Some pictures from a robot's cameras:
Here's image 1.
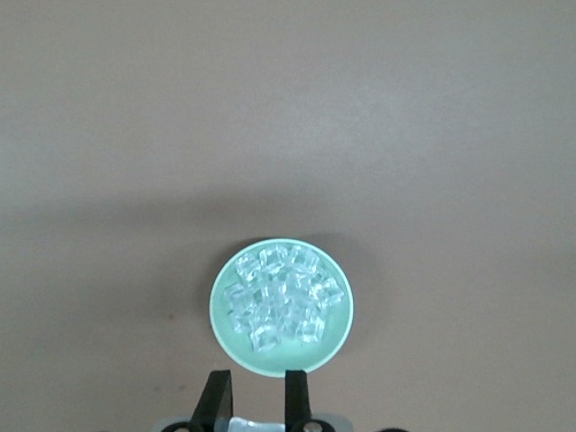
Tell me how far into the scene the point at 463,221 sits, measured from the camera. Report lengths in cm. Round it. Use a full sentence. The estimated depth of the point at 463,221 from the camera is 45 cm.
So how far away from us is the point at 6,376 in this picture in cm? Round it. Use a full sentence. From the viewpoint of this photo, the point at 6,376 is 47 cm away.
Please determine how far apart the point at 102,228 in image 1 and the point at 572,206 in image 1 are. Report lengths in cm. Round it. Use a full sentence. The real-world distance between the point at 102,228 in image 1 and the point at 572,206 in image 1 is approximately 47 cm.
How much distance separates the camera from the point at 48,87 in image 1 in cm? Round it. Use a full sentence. Looking through the camera, the point at 48,87 in image 1 is about 43 cm away.
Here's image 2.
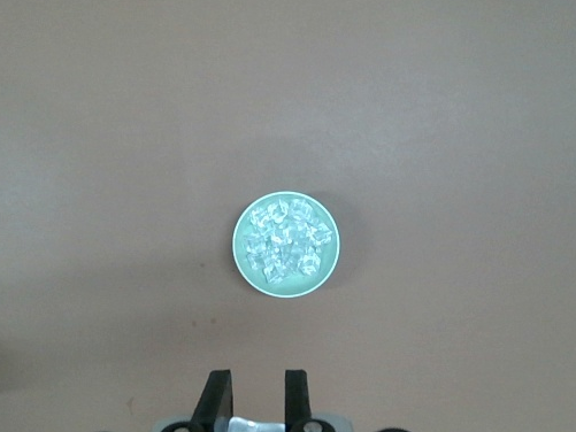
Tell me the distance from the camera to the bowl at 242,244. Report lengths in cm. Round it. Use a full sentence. The range from the camera to the bowl at 242,244 is 57 cm.
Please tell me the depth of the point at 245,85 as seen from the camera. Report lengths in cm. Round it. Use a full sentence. The point at 245,85 lies at roughly 59 cm from the camera.
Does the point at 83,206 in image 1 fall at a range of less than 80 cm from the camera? yes
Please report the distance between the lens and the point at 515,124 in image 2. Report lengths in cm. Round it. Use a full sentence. The point at 515,124 in image 2 is at a depth of 59 cm.
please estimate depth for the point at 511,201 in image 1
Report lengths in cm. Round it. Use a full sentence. Seen from the camera, the point at 511,201 in image 1 lies at a depth of 45 cm.
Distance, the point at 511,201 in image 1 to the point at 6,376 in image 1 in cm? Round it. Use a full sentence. Measured in 3D, the distance from the point at 511,201 in image 1 to the point at 6,376 in image 1 is 56 cm.
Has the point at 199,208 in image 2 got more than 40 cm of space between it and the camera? yes
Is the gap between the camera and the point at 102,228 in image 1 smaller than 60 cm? yes
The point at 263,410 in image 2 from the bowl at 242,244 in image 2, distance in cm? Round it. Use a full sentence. Between the point at 263,410 in image 2 and the bowl at 242,244 in image 2, the distance is 24 cm.
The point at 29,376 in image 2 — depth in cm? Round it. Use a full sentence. Looking through the camera, the point at 29,376 in image 2 is about 62 cm away.
